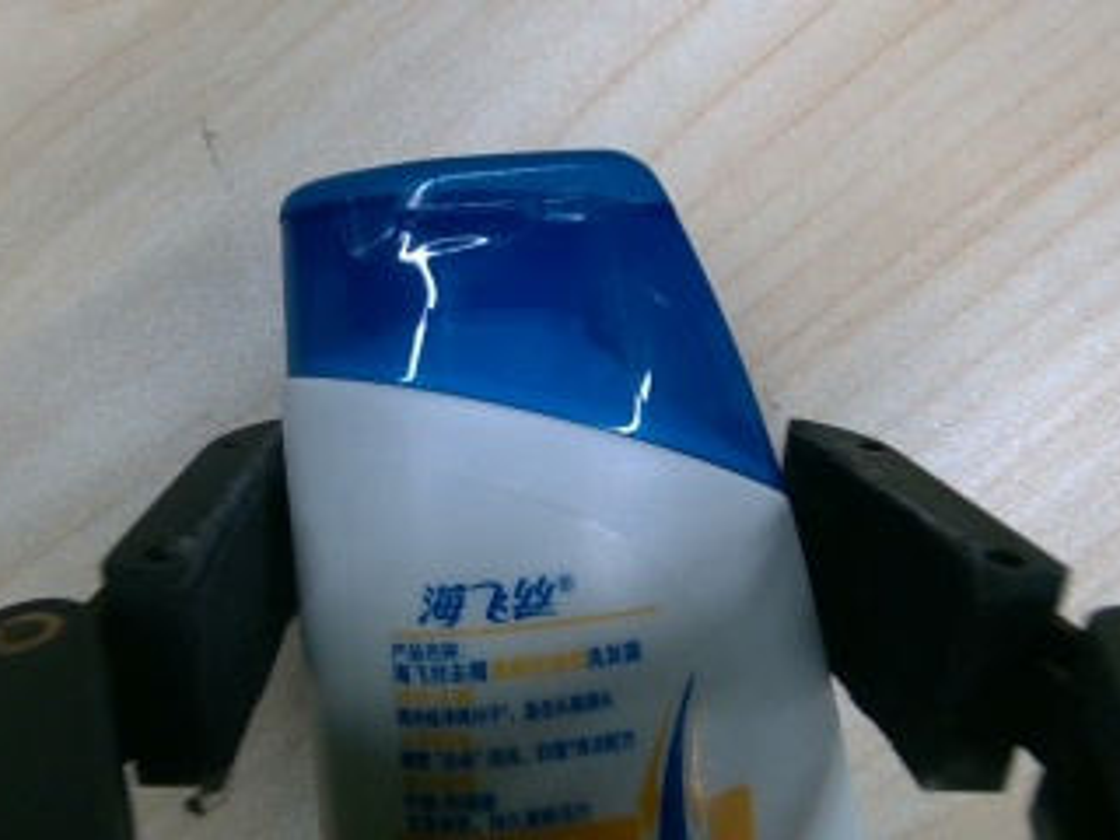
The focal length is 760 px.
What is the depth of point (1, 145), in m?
0.108
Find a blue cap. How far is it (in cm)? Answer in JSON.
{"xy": [495, 274], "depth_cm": 7.3}
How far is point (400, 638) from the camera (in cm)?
7.2
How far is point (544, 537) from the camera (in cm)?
7.1
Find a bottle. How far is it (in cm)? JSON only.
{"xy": [568, 666], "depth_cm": 7.1}
